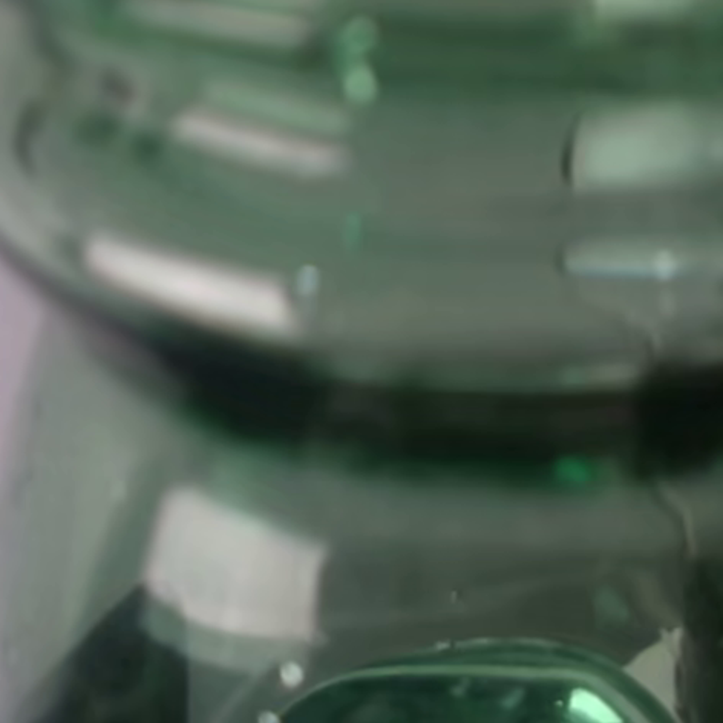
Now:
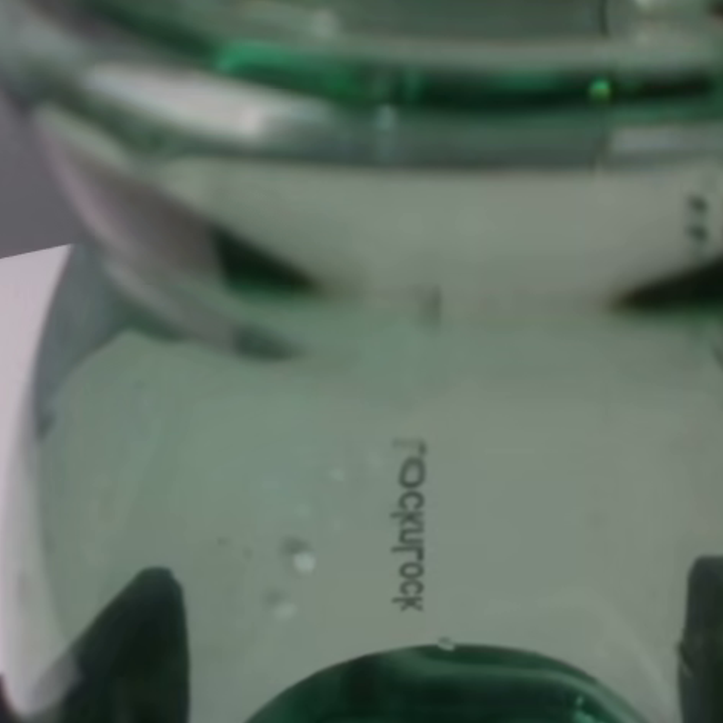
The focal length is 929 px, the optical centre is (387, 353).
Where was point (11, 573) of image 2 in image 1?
out of view
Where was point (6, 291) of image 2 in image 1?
out of view
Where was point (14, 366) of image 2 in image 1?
out of view
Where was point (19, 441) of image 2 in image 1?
out of view
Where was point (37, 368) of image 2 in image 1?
out of view
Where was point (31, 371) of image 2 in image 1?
out of view
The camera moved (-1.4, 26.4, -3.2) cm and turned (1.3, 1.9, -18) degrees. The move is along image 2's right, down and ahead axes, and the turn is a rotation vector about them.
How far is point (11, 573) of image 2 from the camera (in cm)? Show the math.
Match in image 1: out of view, so can't triangulate
Depth by eye ≈ 26.8 cm
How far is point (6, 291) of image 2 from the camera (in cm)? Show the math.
Match in image 1: out of view, so can't triangulate
Depth by eye ≈ 37.8 cm
